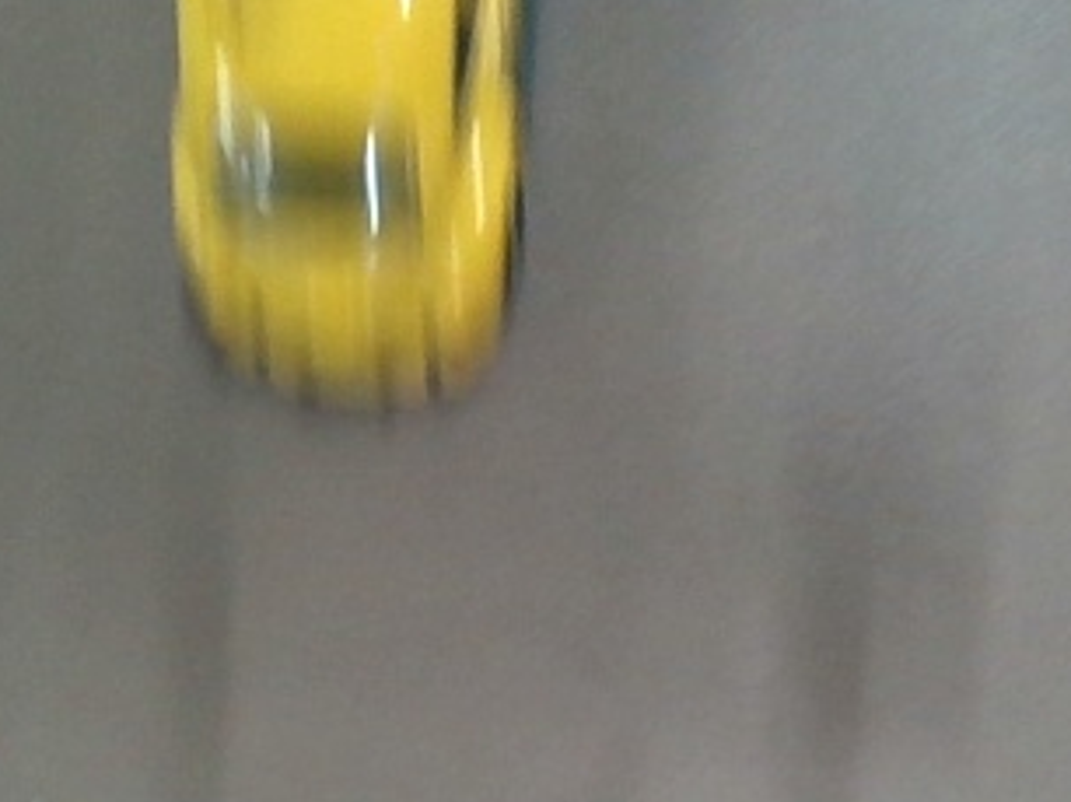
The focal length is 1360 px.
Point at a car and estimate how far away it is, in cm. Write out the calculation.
Position in the image: (358, 43)
Edge pixels: (175, 46), (521, 62)
Size in pixels = √((521 − 175)² + (62 − 46)²) = 346 px
True size ≈ 4.1 cm
Depth = focal length × true size / size in pixels = 1360 × 4.1 / 346 = 16.1 cm
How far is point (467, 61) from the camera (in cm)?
16.5
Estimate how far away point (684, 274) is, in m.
0.196
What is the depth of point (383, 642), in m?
0.198
